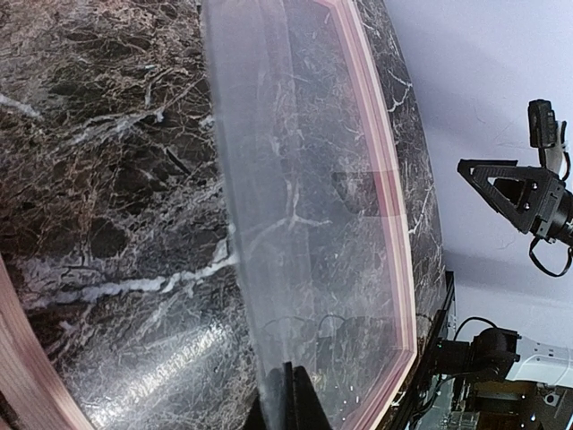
Which has more distance from the camera: pixel (225, 336) or pixel (497, 134)?
pixel (497, 134)
Distance of pixel (534, 267) relative to pixel (497, 306)? In centimeters, please.
13.4 centimeters
At what distance from the camera does pixel (237, 150) appear? In centimeters, please.
16.5 centimeters
Report the depth value at pixel (497, 306). In centimeters, please.
56.0 centimeters
